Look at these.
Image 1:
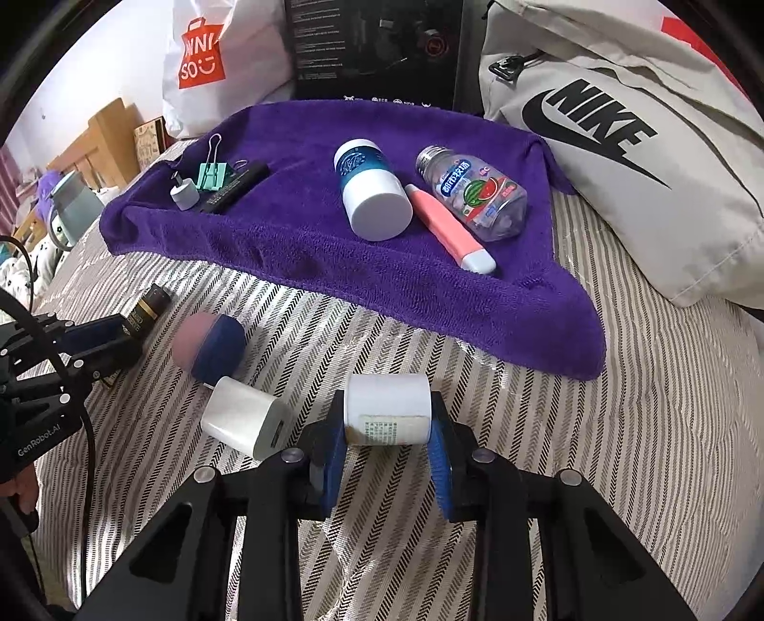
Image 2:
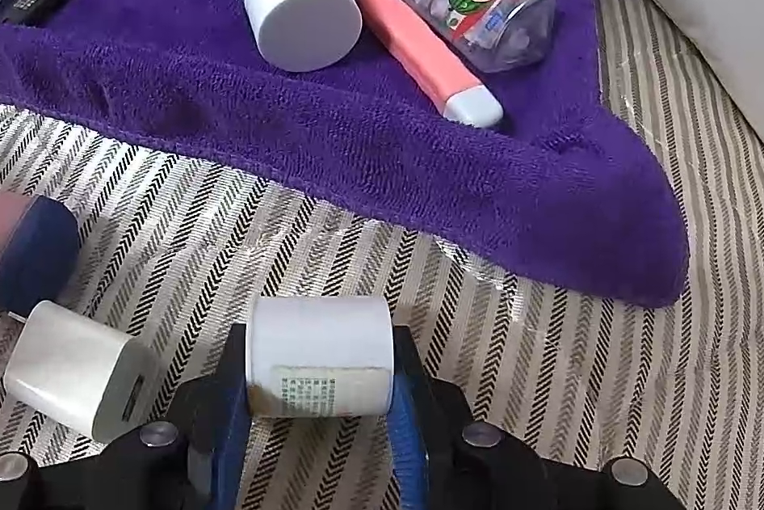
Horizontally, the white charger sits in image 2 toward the left.
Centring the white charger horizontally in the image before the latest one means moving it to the right.
